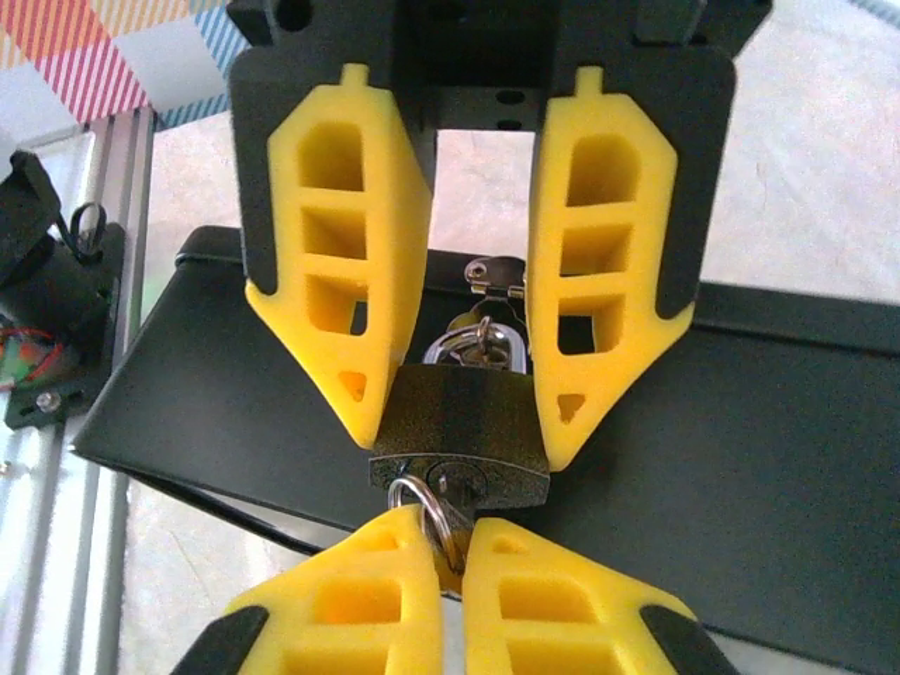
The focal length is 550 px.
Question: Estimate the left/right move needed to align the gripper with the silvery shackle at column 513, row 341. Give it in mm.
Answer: For the fingers to line up with the silvery shackle at column 513, row 341, the hand should shift 16 mm to the right.

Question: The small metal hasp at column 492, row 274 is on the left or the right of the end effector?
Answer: With the gripper as reference, the small metal hasp at column 492, row 274 sits to the right.

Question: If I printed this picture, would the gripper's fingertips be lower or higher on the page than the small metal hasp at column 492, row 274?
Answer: In the picture, the gripper's fingertips appear lower than the small metal hasp at column 492, row 274.

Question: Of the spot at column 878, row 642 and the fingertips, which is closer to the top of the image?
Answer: The fingertips are nearer the top of the image than the spot at column 878, row 642.

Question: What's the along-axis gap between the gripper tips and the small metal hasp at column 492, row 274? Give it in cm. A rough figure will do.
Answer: Counting only the direction the gripper points, the small metal hasp at column 492, row 274 is ahead of the jaw tips by 8 cm.

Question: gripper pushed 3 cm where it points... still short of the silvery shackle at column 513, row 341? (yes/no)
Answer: yes

